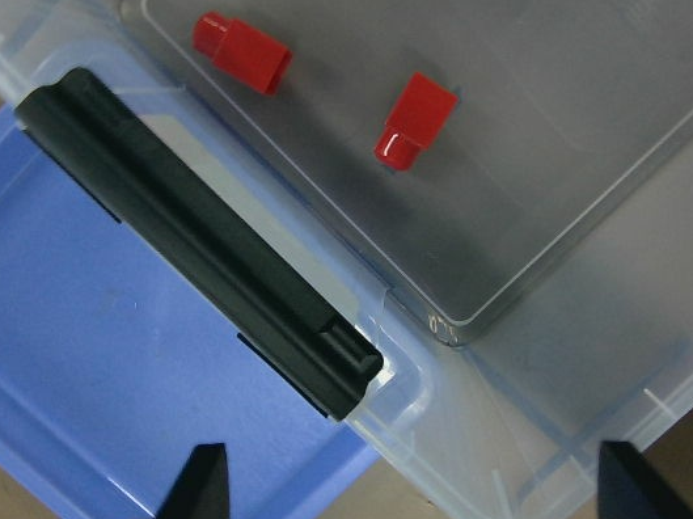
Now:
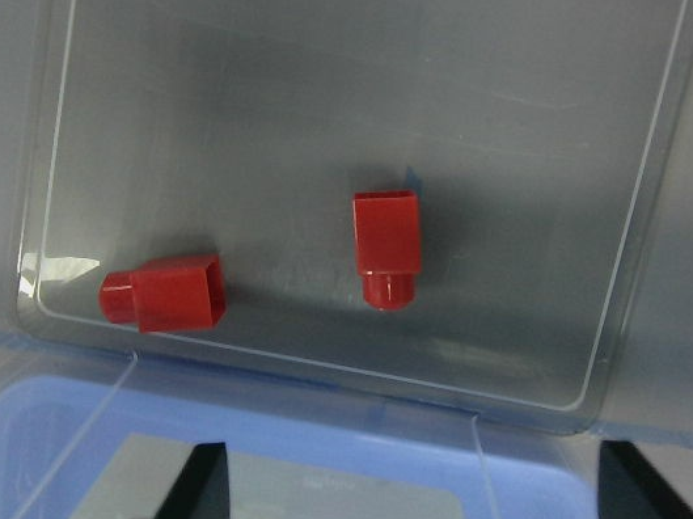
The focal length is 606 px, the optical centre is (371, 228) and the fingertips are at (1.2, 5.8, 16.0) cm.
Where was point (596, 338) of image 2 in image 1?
[505, 287]
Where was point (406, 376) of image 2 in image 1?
[361, 229]
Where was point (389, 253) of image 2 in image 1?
[415, 123]
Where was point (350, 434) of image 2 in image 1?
[306, 232]
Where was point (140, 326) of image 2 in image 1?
[215, 60]
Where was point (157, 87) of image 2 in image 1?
out of view
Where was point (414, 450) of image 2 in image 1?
[339, 275]
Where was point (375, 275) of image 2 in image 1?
[394, 132]
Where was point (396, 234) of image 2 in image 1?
[428, 114]
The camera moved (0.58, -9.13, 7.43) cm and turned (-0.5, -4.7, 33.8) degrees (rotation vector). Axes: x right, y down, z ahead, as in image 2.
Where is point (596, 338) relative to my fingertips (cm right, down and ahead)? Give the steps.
Match in image 1: (505, 287)
Lens distortion: small
Corrected for the turn = (505, 287) rotated by (0.5, 4.7, -33.8) degrees = (564, 182)
Disparity in y = 182 − 338 = -156 px
Pixels from centre = 182 − 228 = -46 px
Depth = (focal length × move down − pixels from centre × move ahead) / disparity = (606 × (-9.13) − (-46) × 7.43) / (-156) = (-5532.78 − (-341.78)) / (-156) = -5191 / (-156) = 33.3 cm
Right of the camera = (x − centre x) × depth / focal length = (596 − 371) × 33.3 / 606 = 12.4 cm
Down from the camera = (y − centre y) × depth / focal length = (338 − 228) × 33.3 / 606 = 6.0 cm
Offset = (right, down, depth) − fingertips = (12.4, 6.0, 33.3) − (1.2, 5.8, 16.0) = (11.2, 0.2, 17.3) cm
Between the fingers? no
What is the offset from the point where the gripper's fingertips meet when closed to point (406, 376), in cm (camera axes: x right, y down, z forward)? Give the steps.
Match in image 1: (361, 229)
Lens distortion: small
Corrected for the turn = (361, 229) rotated by (0.5, 4.7, -33.8) degrees = (409, 215)
Disparity in y = 215 − 376 = -161 px
Pixels from centre = 215 − 228 = -13 px
Depth = (focal length × move down − pixels from centre × move ahead) / disparity = (606 × (-9.13) − (-13) × 7.43) / (-161) = (-5532.78 − (-96.59)) / (-161) = -5436.19 / (-161) = 33.8 cm
Right of the camera = (x − centre x) × depth / focal length = (406 − 371) × 33.8 / 606 = 2.0 cm
Down from the camera = (y − centre y) × depth / focal length = (376 − 228) × 33.8 / 606 = 8.3 cm
Offset = (right, down, depth) − fingertips = (2.0, 8.3, 33.8) − (1.2, 5.8, 16.0) = (0.8, 2.5, 17.8) cm
Between the fingers? no
